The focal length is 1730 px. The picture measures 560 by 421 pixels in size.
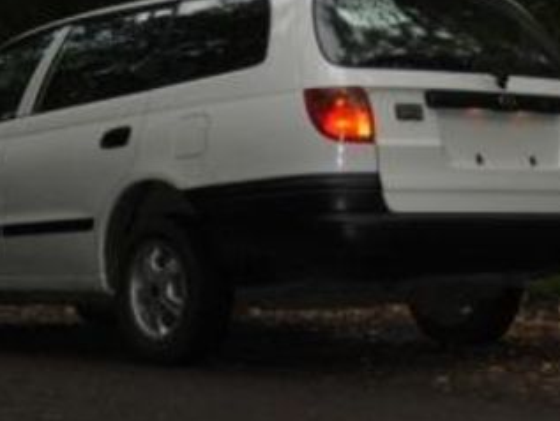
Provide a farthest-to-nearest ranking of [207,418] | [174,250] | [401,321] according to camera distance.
[401,321] → [174,250] → [207,418]

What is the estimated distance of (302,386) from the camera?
8070mm

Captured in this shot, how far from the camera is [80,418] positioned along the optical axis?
7227 millimetres

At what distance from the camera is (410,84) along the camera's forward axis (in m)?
7.87

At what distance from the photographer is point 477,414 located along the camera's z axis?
23.4 feet

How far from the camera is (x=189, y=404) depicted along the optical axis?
749 centimetres

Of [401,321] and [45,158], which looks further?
[401,321]

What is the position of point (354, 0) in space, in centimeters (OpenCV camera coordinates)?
(35, -100, 825)

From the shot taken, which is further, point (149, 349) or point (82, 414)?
point (149, 349)

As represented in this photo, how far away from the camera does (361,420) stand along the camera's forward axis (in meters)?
7.05

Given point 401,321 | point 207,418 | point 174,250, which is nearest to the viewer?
point 207,418

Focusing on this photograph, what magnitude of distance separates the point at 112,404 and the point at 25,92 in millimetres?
2686

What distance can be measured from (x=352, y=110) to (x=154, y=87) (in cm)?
140

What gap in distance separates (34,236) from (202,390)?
6.26 feet

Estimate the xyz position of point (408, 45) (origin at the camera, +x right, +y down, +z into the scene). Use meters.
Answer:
(0.60, -0.77, 8.10)

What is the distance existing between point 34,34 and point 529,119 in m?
3.10

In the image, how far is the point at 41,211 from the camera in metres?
9.33

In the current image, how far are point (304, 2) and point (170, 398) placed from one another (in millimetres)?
1953

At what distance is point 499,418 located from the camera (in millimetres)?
7036

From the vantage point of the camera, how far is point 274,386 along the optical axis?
806 centimetres

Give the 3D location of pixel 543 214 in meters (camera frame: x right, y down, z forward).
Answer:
(1.26, 0.02, 8.27)

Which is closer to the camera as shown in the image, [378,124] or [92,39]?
[378,124]

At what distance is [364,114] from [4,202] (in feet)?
8.76
